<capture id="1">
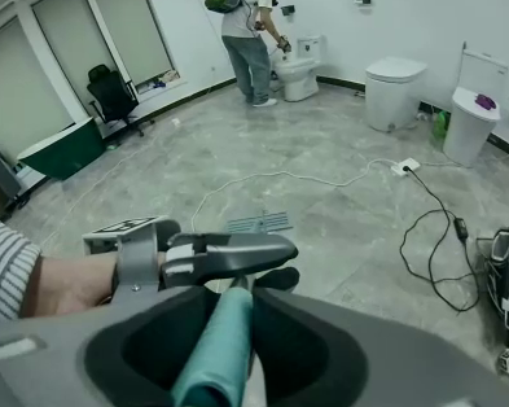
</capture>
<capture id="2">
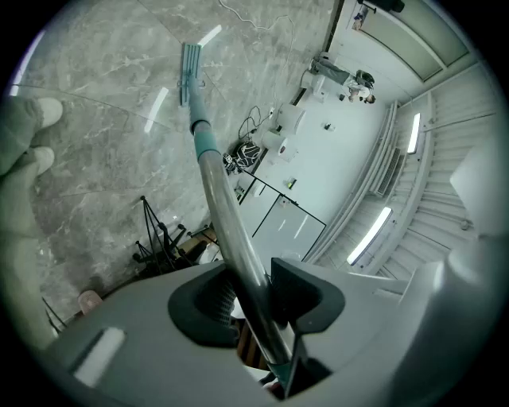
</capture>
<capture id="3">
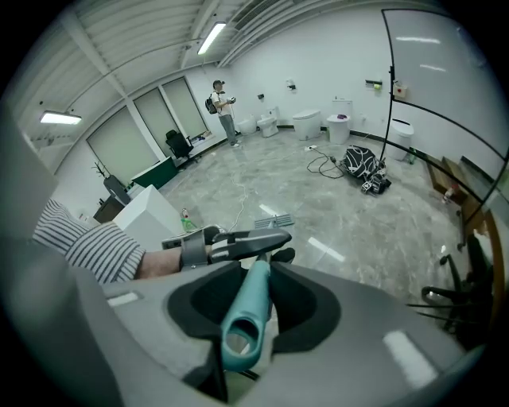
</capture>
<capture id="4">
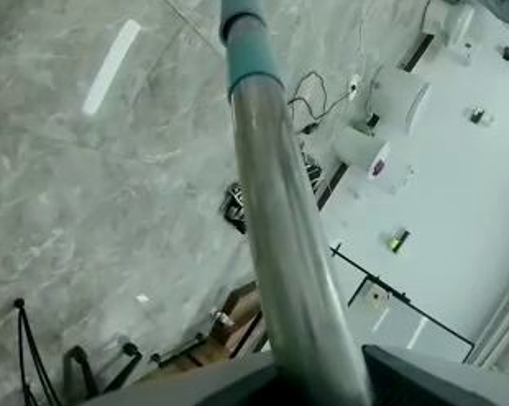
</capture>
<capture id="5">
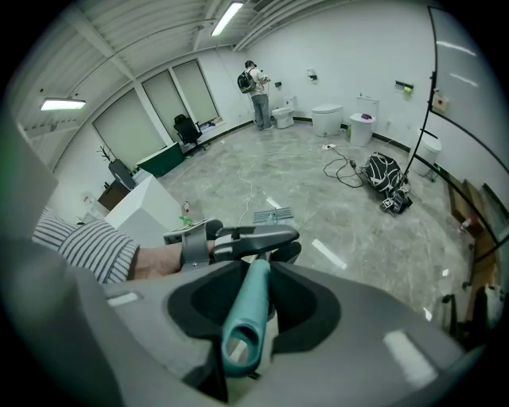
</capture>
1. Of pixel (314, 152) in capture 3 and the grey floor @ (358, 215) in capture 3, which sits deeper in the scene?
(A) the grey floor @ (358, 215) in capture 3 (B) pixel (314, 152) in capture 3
B
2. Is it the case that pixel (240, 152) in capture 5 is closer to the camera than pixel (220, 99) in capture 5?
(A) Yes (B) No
A
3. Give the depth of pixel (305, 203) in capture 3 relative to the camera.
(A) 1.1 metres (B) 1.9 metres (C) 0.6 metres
A
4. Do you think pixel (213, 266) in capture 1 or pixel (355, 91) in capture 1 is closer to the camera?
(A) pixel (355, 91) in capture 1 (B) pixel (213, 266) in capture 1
B
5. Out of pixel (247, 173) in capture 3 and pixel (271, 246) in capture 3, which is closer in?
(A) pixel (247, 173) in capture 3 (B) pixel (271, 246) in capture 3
B
